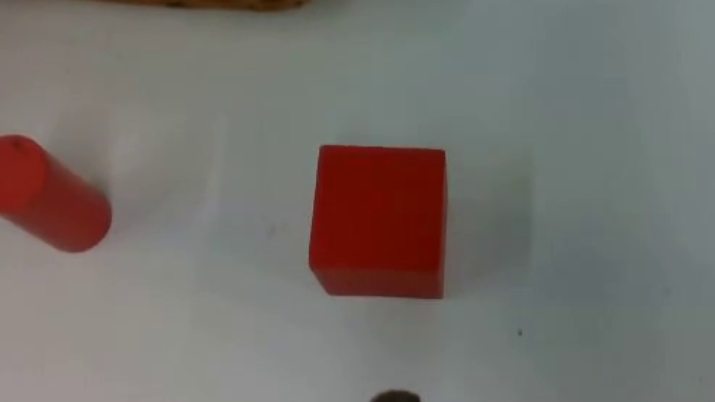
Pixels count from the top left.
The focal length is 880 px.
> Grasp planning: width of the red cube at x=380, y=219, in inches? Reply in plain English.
From the image, the width of the red cube at x=380, y=219 is estimated at 1.9 inches.
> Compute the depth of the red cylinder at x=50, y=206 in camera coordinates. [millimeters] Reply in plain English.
From where the picture was taken, the red cylinder at x=50, y=206 is about 327 millimeters away.
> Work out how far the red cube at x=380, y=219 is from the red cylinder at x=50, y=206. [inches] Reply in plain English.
The red cube at x=380, y=219 and the red cylinder at x=50, y=206 sit about 4.8 inches from each other.
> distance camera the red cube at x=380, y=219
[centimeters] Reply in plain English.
From the lens, the red cube at x=380, y=219 is about 32.2 centimeters away.
